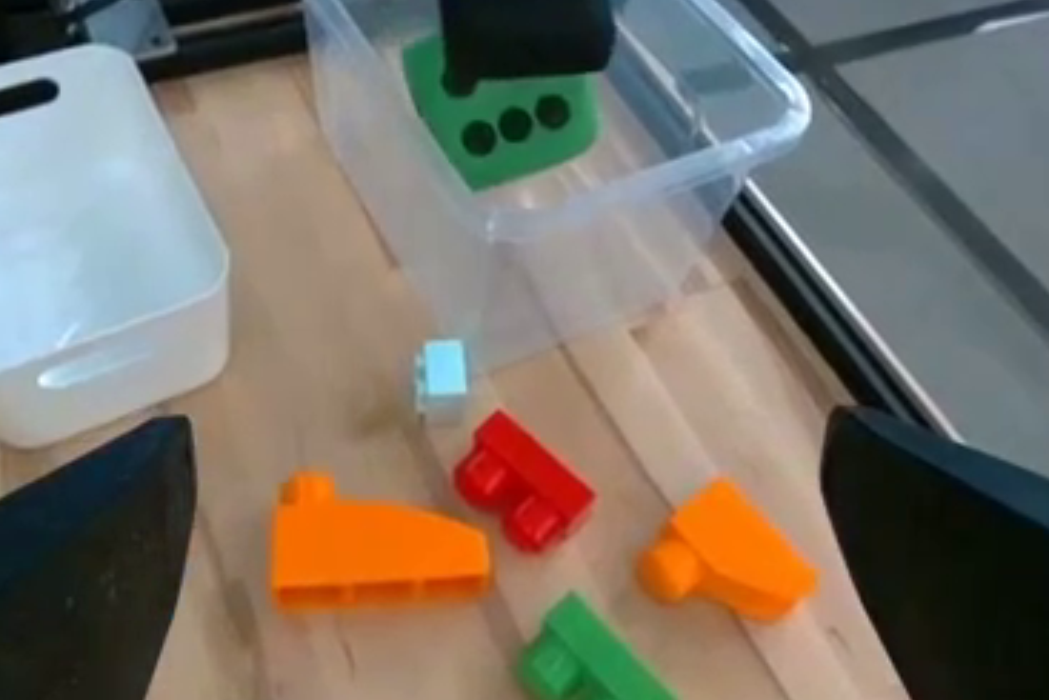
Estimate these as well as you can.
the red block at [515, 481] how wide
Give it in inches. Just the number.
1.6
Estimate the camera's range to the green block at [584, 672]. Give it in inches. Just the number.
15.4
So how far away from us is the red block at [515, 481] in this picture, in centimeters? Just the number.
44.1
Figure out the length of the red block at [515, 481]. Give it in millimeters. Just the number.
60
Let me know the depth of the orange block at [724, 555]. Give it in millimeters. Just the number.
420
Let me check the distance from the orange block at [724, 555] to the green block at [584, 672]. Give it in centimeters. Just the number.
8.5
